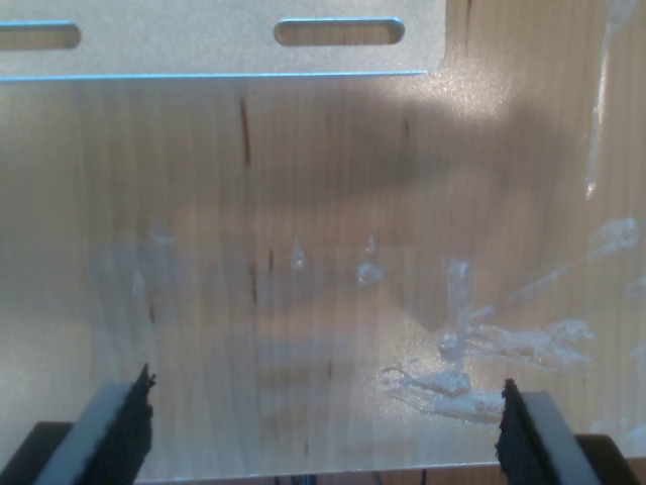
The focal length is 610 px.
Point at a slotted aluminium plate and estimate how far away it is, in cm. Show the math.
Location: (131, 37)
Edges: (81, 39), (444, 39)
Apparent span = 444 - 81 = 363 px
Physical span ≈ 8.8 cm
Distance from the camera = focal length * physical span / apparent span = 610 * 8.8 / 363 = 14.8 cm
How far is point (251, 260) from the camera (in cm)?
16.5
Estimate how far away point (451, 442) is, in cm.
18.1
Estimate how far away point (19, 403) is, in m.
0.169
